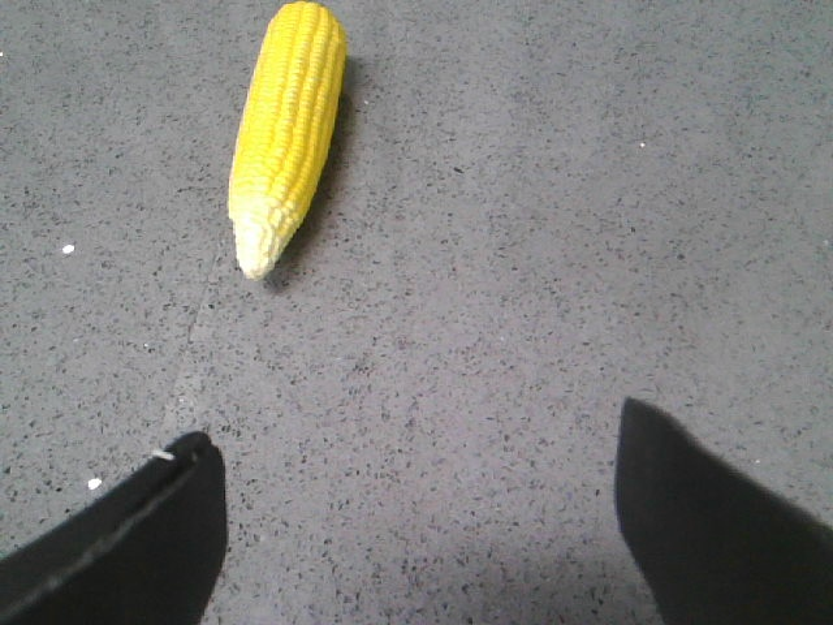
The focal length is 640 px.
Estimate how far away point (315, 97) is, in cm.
34.1
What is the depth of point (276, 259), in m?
0.306
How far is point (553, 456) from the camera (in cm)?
26.7
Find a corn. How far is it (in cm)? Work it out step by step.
Position in the image: (288, 123)
Edge pixels: (240, 130), (327, 152)
Size in the image = √((327 − 240)² + (152 − 130)²) = 90 px
Physical size ≈ 4.5 cm
Distance = focal length × physical size ÷ size in the image = 640 × 4.5 ÷ 90 = 32.0 cm
